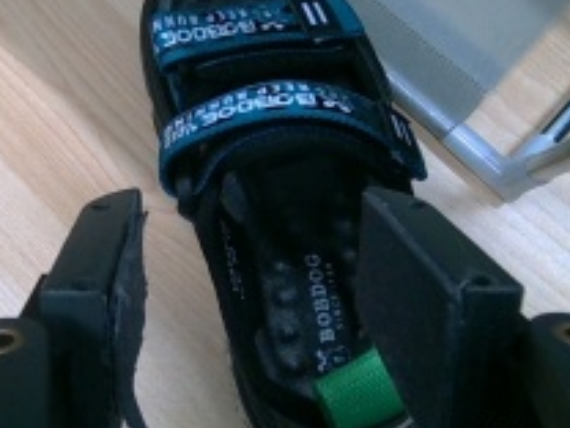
Prompt: Work out whether point (478, 135) or point (228, 325) is the more distant one.
Response: point (478, 135)

Prompt: Work out whether point (311, 218) or point (184, 28) is the more distant one.
Response: point (311, 218)

Prompt: Work out whether point (321, 190) or point (401, 327) is the more distant one.
Response: point (321, 190)

